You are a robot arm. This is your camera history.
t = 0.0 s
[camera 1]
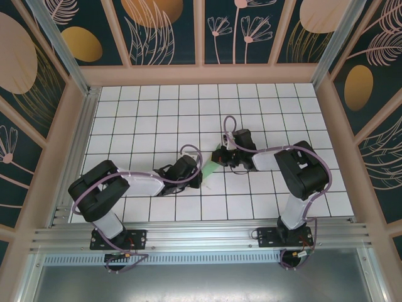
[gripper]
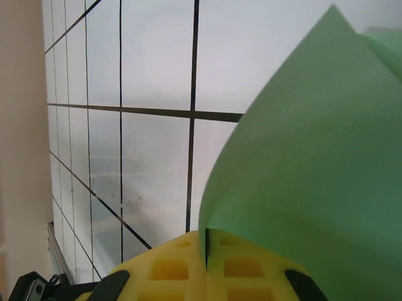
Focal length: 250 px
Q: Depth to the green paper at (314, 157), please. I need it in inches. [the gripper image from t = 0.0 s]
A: around 2.9 in
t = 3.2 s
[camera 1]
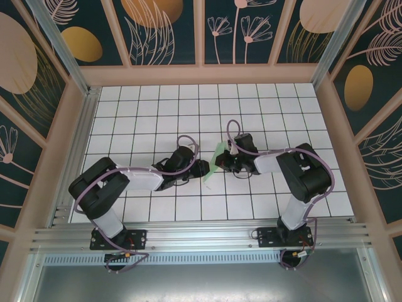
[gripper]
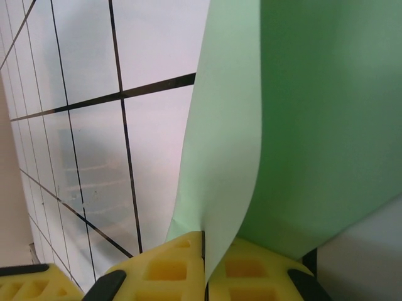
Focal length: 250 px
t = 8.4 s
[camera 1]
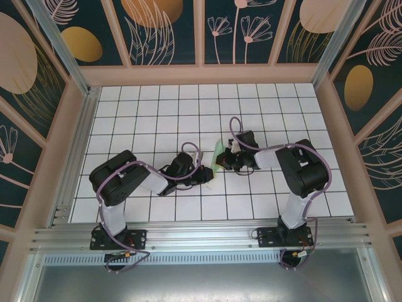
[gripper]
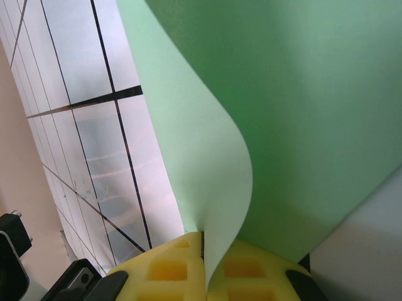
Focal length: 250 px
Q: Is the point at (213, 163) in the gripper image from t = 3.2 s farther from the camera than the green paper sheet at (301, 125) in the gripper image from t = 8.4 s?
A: yes
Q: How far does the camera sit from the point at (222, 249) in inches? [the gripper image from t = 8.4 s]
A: around 2.9 in
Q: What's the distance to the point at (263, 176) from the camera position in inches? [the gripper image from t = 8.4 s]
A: around 2.6 in
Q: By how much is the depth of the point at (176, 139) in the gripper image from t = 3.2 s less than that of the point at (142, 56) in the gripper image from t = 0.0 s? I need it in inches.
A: 2.7 in
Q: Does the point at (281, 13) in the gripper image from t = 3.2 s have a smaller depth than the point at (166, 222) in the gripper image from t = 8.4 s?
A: yes
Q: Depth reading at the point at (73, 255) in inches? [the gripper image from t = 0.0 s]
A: around 16.2 in
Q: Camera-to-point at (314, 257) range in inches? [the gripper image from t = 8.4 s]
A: around 2.4 in
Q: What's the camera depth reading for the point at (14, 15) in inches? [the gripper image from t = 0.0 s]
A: around 21.1 in
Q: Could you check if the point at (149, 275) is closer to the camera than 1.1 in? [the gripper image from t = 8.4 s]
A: no
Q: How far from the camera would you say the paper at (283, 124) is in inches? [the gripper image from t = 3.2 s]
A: around 2.4 in
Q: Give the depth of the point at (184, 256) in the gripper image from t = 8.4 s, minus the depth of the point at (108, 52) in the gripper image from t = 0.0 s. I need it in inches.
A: -6.0 in
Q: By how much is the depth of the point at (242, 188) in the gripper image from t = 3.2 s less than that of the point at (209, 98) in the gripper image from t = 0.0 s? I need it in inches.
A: 1.9 in
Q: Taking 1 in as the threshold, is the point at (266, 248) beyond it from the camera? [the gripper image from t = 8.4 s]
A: yes
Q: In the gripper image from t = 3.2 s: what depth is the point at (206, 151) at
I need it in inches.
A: around 3.2 in
